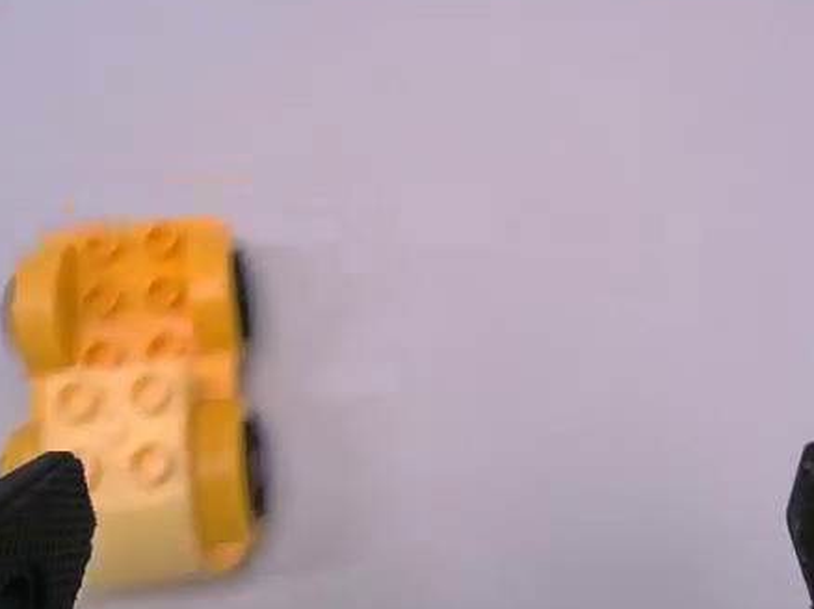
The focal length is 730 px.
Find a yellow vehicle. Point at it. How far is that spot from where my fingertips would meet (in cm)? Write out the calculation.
Where the fingertips would meet: pixel (438, 489), depth: about 9.5 cm
Yellow vehicle: pixel (123, 314), depth: about 18.9 cm
Forward = object depth - fingertip depth = 18.9 - 9.5 = 9.4 cm
Right of the fingertips: about -8.1 cm
Down from the fingertips: about -1.1 cm
Straight-line distance = sqrt(forward^2 + right^2 + down^2) = sqrt(9.4^2 + (-8.1)^2 + (-1.1)^2) = 12.5 cm
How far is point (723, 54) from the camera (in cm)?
28.4
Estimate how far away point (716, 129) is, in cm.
26.8
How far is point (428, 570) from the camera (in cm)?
19.3
